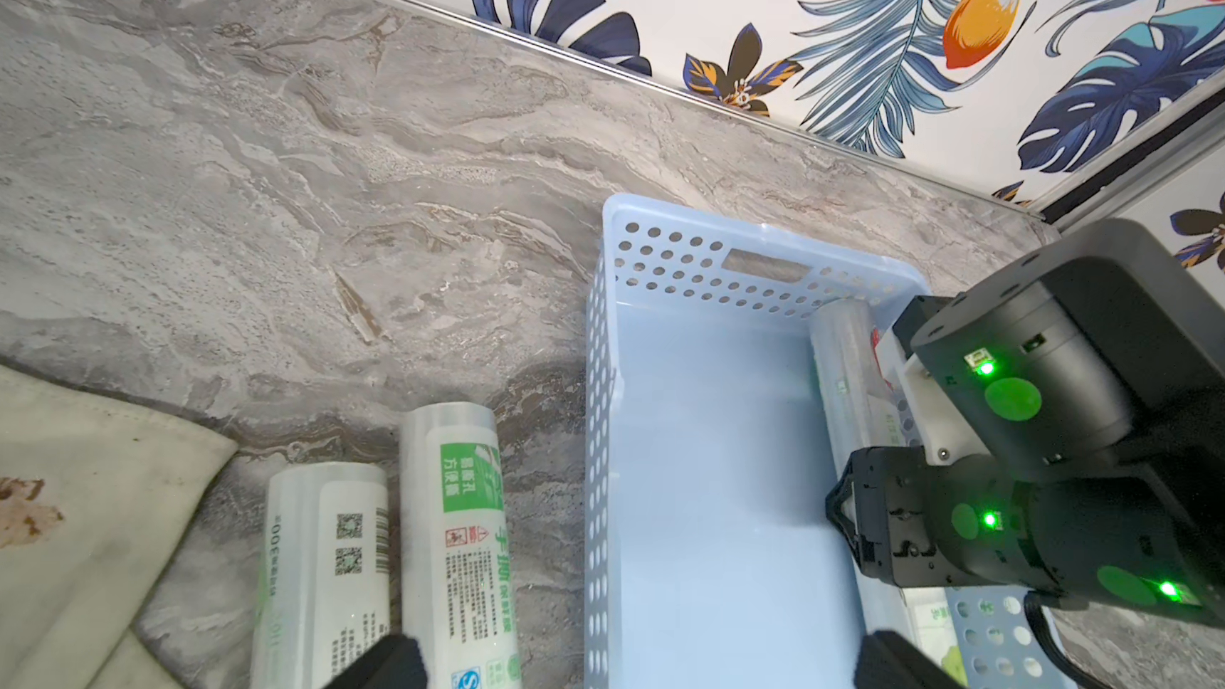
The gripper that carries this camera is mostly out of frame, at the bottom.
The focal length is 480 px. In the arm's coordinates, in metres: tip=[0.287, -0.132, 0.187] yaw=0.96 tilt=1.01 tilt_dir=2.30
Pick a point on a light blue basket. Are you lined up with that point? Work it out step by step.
Light blue basket: at (708, 508)
Where the gripper would land, going straight down: (521, 672)
Error right in the image ≈ 0.108 m
Error up in the image ≈ 0.088 m
Image right, in the arm's axes = (cos(yaw), sin(yaw)) = (cos(0.96), sin(0.96)) = (0.574, 0.819)
Image up, in the arm's axes = (-sin(yaw), cos(yaw)) = (-0.819, 0.574)
Move = error right × image right + error up × image up = 0.108 × (0.574, 0.819) + 0.088 × (-0.819, 0.574) = (-0.010, 0.139) m
Goal = tip + move = (0.287, -0.132) + (-0.010, 0.139) = (0.277, 0.007) m
Distance to move = √((-0.010)² + 0.139²) = 0.139 m
Lined up (within 0.02 m)? 0.139 ≥ 0.02, so no
